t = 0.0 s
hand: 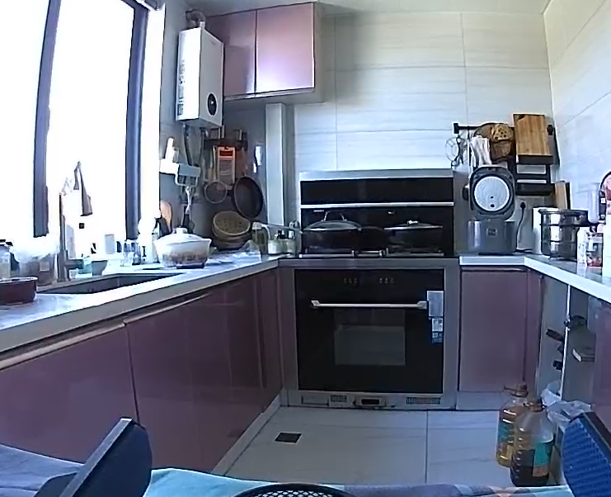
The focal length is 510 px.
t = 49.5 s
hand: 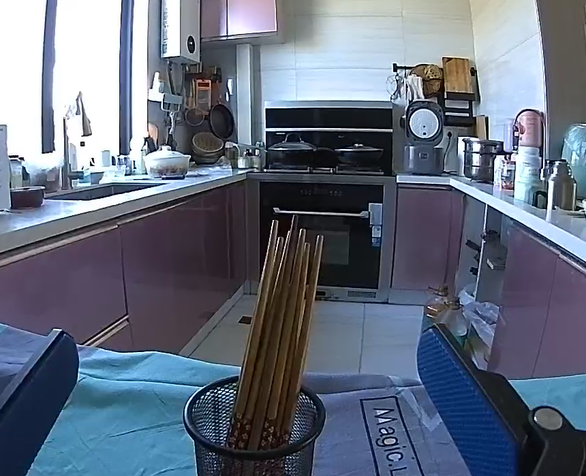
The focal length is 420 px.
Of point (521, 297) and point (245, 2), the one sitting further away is point (245, 2).
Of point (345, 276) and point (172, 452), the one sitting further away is point (345, 276).
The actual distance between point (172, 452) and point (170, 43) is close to 2.6 m.
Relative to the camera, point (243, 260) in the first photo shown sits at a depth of 2.4 m.
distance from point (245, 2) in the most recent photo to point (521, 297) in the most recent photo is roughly 2.5 m
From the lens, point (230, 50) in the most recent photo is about 2.9 m away.
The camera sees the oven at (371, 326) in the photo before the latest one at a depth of 2.5 m.
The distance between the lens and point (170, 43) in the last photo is 2.4 m.
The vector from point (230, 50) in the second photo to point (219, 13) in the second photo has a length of 0.3 m.
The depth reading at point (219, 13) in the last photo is 2.6 m.
